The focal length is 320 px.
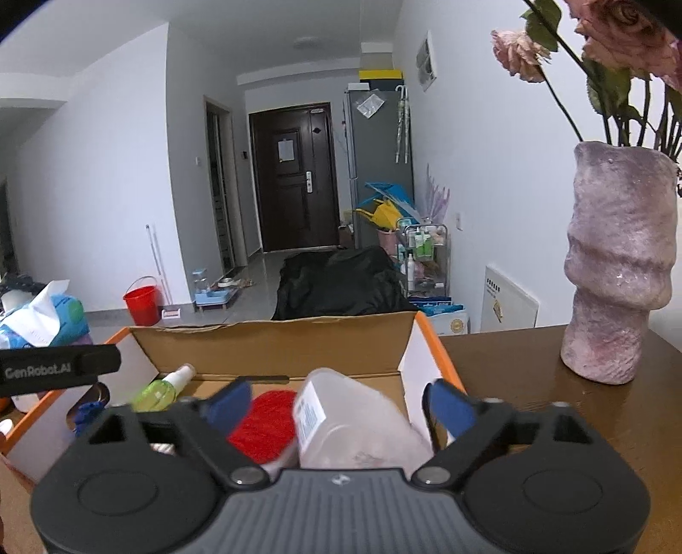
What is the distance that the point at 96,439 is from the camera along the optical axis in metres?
0.06

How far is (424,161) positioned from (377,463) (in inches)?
94.21

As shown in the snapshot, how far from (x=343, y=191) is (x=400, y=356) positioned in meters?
4.34

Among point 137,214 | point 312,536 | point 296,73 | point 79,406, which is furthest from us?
point 296,73

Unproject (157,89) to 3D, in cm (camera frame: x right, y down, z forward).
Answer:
(-153.6, -181.7, 183.7)

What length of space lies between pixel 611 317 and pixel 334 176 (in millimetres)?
4422

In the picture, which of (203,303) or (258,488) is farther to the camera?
(203,303)

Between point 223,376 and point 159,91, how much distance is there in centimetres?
278.1

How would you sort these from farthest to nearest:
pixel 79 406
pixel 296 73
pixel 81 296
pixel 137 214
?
pixel 296 73 → pixel 81 296 → pixel 137 214 → pixel 79 406

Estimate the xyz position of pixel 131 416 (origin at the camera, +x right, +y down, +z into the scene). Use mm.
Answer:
(-59, 31, 71)

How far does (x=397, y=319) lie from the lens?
0.30 metres

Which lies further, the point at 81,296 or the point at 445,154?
the point at 81,296

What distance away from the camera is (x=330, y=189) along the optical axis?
4294 mm

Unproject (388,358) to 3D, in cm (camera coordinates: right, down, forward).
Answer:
(4.6, 5.1, 31.3)

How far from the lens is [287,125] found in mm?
3924

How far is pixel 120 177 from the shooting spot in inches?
82.70

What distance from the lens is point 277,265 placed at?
12.442ft

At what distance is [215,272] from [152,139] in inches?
60.17

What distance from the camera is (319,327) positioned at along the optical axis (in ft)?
1.00

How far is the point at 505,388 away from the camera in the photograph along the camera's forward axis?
0.28 meters

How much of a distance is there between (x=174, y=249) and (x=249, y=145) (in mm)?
2466

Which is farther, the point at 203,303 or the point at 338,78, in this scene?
the point at 338,78

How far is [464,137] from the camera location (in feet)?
4.17
